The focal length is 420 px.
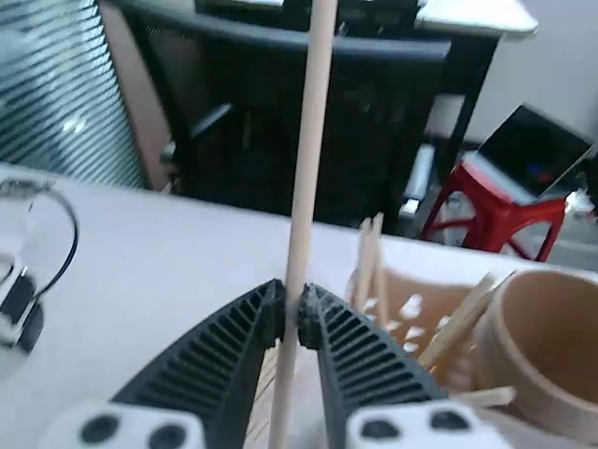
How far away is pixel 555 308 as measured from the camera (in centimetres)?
23.7

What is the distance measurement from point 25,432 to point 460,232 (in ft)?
4.887

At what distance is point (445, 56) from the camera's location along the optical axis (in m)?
0.500

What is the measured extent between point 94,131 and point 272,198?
2.428 feet

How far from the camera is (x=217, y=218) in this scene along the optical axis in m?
0.502

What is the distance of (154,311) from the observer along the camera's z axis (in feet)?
1.312

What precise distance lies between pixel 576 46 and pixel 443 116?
1.916ft

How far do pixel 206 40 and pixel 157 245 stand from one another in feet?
0.981

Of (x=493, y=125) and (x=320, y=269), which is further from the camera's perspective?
(x=493, y=125)

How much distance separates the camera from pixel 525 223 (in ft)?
3.935

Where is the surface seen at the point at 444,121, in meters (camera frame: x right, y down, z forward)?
(0.652, -0.500, 2.038)

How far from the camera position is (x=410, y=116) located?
0.605m

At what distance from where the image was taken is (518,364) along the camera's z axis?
199mm

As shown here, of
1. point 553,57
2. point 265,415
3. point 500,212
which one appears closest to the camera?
point 265,415

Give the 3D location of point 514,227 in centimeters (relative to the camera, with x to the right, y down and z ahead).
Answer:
(57.5, 0.8, 118.5)

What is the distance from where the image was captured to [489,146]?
1276 millimetres

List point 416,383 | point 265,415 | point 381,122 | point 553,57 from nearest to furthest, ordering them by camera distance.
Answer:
1. point 416,383
2. point 265,415
3. point 381,122
4. point 553,57

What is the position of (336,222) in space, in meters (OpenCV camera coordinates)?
(0.054, -0.005, 0.819)

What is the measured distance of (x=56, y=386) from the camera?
0.340m

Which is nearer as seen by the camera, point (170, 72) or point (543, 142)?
point (170, 72)

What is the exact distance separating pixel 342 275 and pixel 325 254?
3.4 centimetres

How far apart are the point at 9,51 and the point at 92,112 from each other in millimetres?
309

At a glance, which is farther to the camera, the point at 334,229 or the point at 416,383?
the point at 334,229
